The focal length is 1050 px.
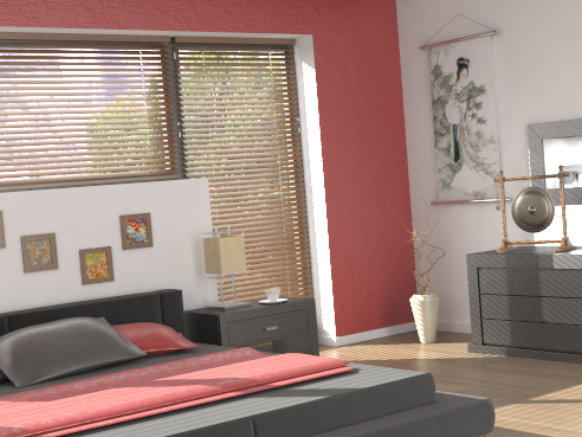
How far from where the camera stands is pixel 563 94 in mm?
6486

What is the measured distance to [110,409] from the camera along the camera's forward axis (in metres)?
3.79

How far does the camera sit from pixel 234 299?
6.22m

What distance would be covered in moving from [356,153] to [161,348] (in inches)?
101

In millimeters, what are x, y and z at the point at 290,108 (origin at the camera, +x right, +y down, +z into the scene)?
(-6, -751, 7203)

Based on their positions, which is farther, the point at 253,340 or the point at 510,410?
the point at 253,340

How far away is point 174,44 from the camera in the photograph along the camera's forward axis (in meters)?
6.62

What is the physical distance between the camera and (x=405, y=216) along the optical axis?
24.8 feet

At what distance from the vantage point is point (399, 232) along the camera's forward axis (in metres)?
7.51

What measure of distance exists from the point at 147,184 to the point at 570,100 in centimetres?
261

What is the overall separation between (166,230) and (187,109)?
88cm

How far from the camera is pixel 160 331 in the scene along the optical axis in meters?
5.35

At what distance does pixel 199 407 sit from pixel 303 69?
3.68 metres

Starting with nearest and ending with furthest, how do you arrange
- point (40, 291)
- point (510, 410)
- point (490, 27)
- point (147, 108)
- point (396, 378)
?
point (396, 378) → point (510, 410) → point (40, 291) → point (147, 108) → point (490, 27)

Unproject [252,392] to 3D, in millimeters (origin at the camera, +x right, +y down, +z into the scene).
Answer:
(-153, 690, 4143)

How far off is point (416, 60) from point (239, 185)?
1.58m

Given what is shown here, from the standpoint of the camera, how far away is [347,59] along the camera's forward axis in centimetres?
724

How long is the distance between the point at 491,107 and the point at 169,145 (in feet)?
6.94

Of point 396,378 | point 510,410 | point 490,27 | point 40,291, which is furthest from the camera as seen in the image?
point 490,27

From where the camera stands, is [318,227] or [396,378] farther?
[318,227]

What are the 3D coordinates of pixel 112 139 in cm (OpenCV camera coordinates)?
(-107, -48, 631)

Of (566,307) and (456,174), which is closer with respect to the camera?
(566,307)

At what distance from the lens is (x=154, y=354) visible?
17.3 ft
